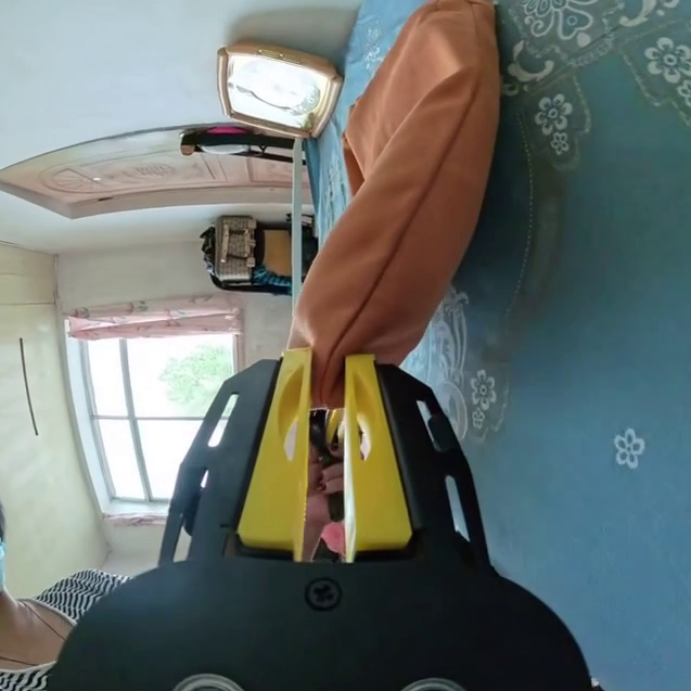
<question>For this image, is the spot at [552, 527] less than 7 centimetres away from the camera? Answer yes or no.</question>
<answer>no</answer>
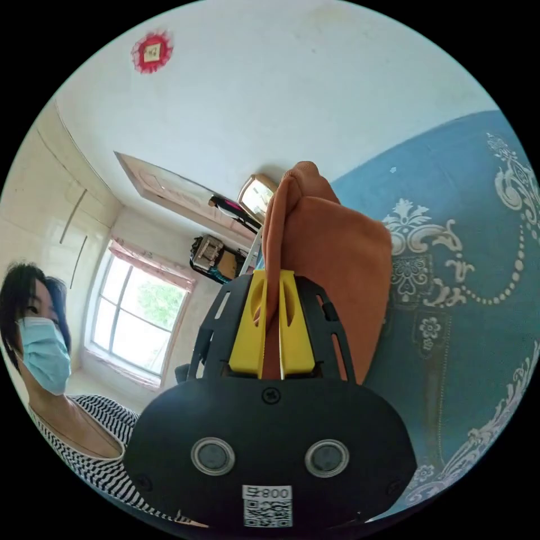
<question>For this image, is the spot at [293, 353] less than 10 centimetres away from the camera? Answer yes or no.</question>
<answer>yes</answer>
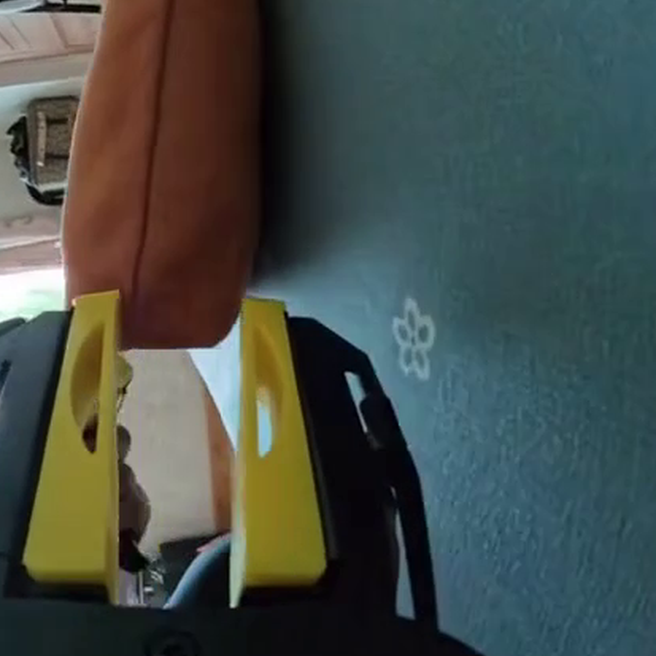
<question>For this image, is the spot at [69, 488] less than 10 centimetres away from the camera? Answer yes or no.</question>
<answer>yes</answer>
